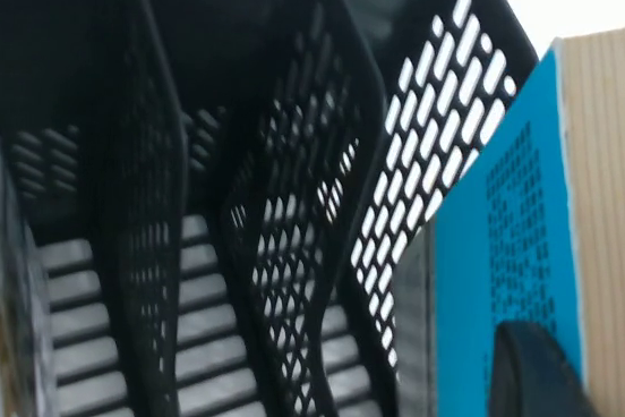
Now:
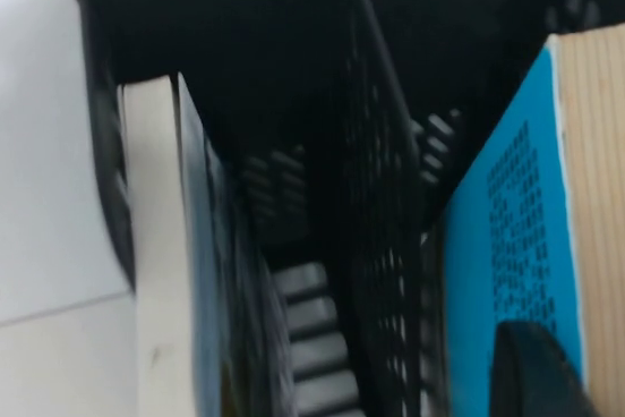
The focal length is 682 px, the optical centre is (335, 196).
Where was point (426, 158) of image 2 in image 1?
[194, 146]
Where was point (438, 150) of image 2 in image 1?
[207, 140]
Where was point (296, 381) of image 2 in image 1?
[56, 347]
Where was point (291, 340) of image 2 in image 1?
[52, 311]
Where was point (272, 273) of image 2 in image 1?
[37, 247]
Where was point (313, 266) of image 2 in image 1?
[77, 243]
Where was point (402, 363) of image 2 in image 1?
[162, 317]
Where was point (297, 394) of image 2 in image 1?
[56, 359]
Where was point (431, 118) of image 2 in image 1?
[201, 112]
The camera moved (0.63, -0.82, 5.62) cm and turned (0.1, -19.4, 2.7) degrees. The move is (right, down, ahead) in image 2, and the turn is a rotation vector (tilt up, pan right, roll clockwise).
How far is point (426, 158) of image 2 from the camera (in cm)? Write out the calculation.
Same point in image 1: (194, 146)
Lens distortion: small
With the camera's turn undone = (194, 146) rotated by (-0.1, 19.4, -2.7) degrees = (425, 149)
Parallax in y = 149 - 158 = -9 px, too small to triangulate
Depth by eye ≈ 35.3 cm
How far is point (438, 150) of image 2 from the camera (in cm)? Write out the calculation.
Same point in image 1: (207, 140)
Lens distortion: small
With the camera's turn undone = (207, 140) rotated by (-0.1, 19.4, -2.7) degrees = (438, 142)
Parallax in y = 142 - 150 = -8 px, too small to triangulate
Depth by eye ≈ 34.8 cm
